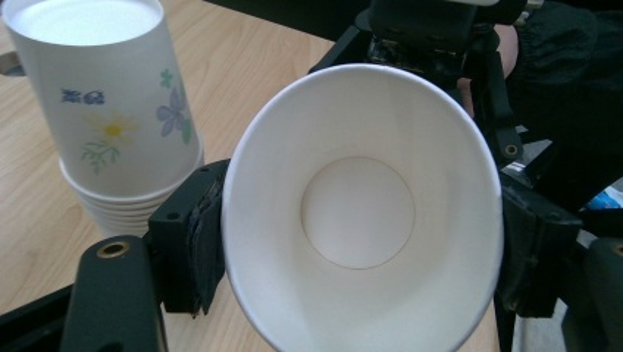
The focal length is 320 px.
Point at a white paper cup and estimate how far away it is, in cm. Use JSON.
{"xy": [96, 53], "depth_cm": 11.5}
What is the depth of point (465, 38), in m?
0.144
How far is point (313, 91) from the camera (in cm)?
8.9
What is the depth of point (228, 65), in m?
0.407
